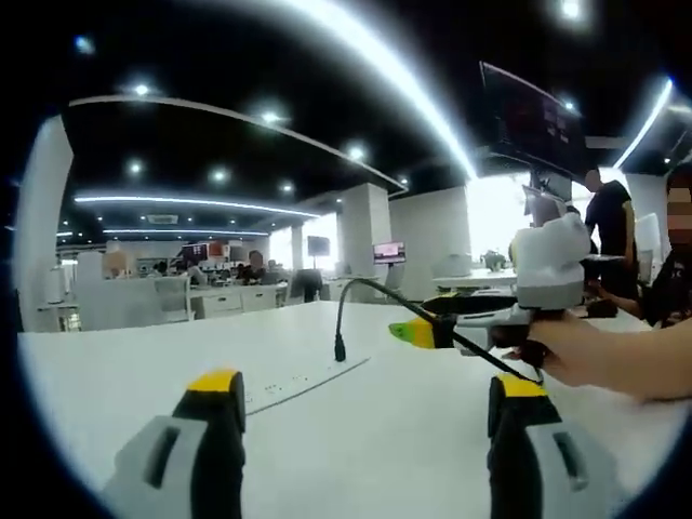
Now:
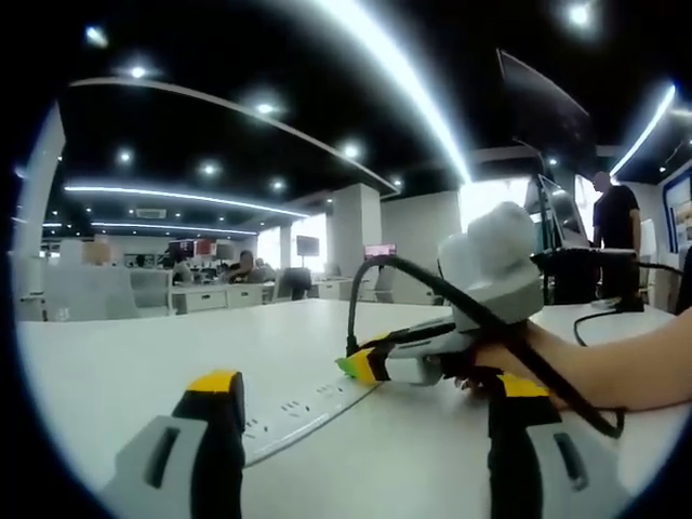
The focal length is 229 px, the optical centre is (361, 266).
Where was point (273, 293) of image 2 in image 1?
[286, 294]
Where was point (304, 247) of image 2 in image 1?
[315, 247]
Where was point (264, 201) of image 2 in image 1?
[274, 203]
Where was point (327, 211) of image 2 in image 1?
[336, 210]
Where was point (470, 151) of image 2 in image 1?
[474, 148]
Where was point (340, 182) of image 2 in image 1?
[347, 182]
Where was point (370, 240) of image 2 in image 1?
[379, 238]
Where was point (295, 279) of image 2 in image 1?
[307, 280]
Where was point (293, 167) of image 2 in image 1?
[301, 169]
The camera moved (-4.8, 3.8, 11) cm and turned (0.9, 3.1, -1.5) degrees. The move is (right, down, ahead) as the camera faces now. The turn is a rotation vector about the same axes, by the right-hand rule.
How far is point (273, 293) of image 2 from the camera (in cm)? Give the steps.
Match in image 1: (286, 294)
Lens distortion: small
With the camera's turn undone = (286, 294) rotated by (-0.9, -3.1, 1.5) degrees = (271, 296)
Disparity in y = 296 - 293 = 3 px, too small to triangulate
Estimated depth ≈ 218.9 cm
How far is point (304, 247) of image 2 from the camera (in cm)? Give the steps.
Match in image 1: (315, 247)
Lens distortion: small
With the camera's turn undone = (315, 247) rotated by (-0.9, -3.1, 1.5) degrees = (302, 249)
Disparity in x = 302 - 304 = -2 px, too small to triangulate
Estimated depth ≈ 391.5 cm
